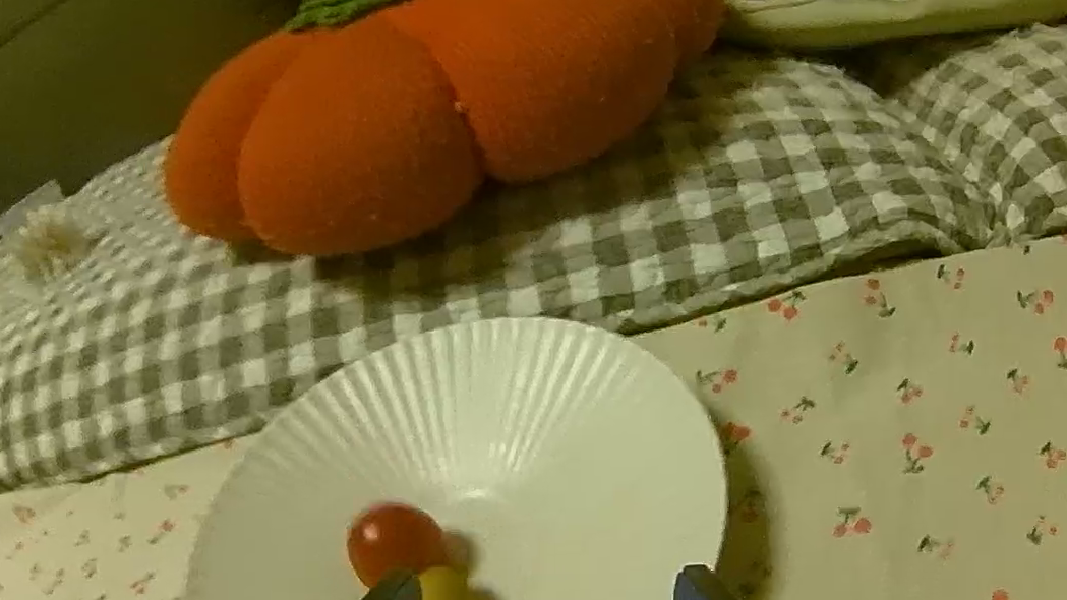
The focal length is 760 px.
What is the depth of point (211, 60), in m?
0.76
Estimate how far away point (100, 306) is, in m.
0.44
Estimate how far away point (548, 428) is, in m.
0.30
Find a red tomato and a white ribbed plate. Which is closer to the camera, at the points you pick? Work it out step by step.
Red tomato: at (393, 536), depth: about 26.4 cm
White ribbed plate: at (545, 439), depth: about 30.4 cm
Depths: 26.4 < 30.4
Closer to the camera: red tomato
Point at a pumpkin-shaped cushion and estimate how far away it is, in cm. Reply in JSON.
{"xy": [347, 132], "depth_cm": 32.5}
